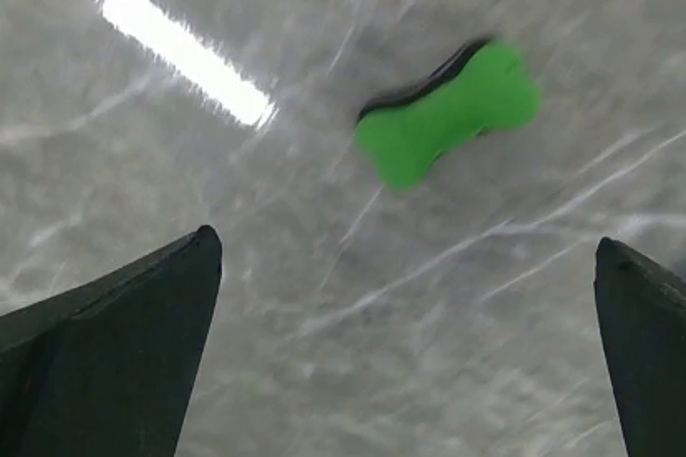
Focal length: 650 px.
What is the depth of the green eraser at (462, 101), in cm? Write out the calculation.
True size ≈ 7.2 cm
Endpoints: (368, 153), (524, 68)
Size in pixels = √((524 − 368)² + (153 − 68)²) = 178 px
Depth = focal length × true size / size in pixels = 650 × 7.2 / 178 = 26.3 cm
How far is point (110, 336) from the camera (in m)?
0.10
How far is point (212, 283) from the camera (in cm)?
14.4
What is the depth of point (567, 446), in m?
0.35
